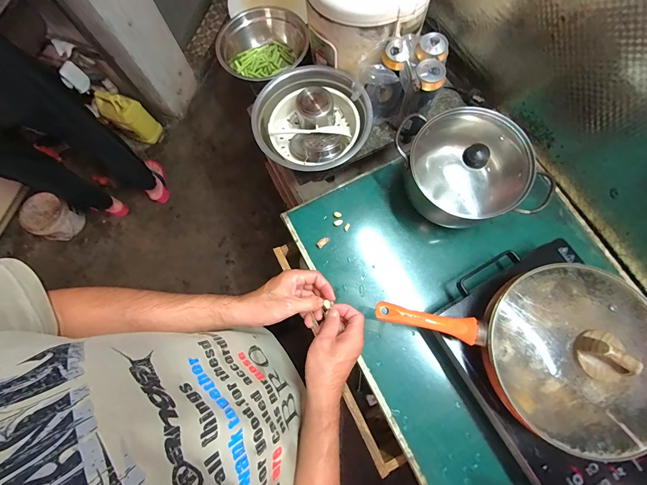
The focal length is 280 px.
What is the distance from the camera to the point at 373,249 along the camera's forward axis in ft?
2.032

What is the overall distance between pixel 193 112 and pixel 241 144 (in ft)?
1.469

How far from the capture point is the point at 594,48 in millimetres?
489

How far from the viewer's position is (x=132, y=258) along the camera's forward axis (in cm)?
155.3

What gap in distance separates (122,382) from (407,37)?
0.671m

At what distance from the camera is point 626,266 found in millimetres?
629

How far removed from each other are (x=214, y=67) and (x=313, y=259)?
1.718 m

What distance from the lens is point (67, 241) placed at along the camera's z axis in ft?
5.175

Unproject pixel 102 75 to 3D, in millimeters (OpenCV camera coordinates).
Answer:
(-1153, -870, 1484)

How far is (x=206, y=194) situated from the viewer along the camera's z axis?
1.639 metres

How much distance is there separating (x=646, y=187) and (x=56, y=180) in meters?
2.060

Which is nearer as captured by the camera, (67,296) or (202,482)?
(202,482)

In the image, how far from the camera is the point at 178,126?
177.5 centimetres

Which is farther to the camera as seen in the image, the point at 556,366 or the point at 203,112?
the point at 203,112

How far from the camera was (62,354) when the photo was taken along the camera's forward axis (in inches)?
8.25

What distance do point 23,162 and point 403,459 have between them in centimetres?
170.9

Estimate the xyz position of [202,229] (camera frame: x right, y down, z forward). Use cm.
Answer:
(-67.5, -7.5, 158.3)

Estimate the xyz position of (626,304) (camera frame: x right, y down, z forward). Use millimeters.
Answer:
(486, 100, 457)

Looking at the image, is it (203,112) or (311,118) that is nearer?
(311,118)

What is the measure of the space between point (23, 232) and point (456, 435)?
2.239m

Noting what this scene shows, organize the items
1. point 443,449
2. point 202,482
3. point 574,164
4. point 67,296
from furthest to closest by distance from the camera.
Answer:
point 574,164, point 443,449, point 67,296, point 202,482

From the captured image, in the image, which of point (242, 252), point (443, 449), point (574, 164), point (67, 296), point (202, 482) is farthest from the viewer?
point (242, 252)

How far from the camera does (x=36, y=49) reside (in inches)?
46.13
